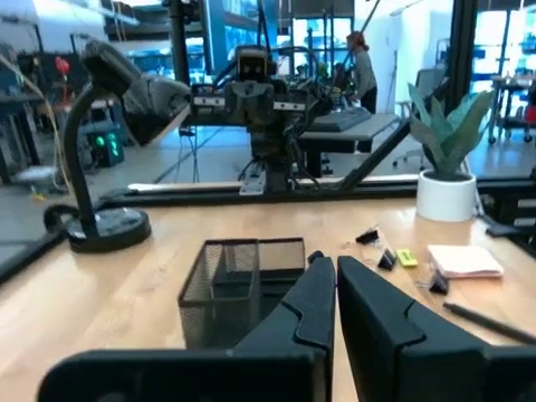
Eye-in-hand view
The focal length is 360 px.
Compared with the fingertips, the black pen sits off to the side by 18.9 cm to the right.
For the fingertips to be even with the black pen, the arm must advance 19.4 cm.
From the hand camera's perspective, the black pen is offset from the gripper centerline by 17.9 cm down.
